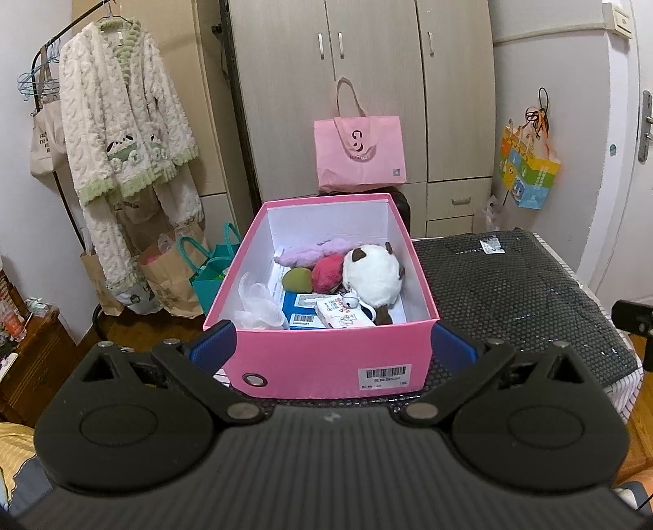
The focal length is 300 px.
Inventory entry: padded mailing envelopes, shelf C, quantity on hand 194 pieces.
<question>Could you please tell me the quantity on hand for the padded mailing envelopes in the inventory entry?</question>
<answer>The quantity on hand is 194 pieces.</answer>
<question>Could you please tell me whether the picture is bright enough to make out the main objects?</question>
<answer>Yes, the scene is well lit and the main objects are easy to make out.</answer>
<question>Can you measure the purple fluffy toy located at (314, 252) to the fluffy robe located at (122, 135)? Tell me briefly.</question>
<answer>About 79.9 cm.</answer>
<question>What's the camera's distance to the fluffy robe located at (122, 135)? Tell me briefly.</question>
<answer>74.8 cm.</answer>
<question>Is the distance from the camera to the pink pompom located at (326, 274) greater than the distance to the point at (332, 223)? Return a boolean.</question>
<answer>false</answer>
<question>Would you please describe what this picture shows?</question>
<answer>A gripper is in front of an open pink box holding soft toys and small packages, in a room with a wardrobe, hanging clothes and several bags.</answer>
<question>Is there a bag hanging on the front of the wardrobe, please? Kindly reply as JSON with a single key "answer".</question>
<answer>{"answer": "yes"}</answer>
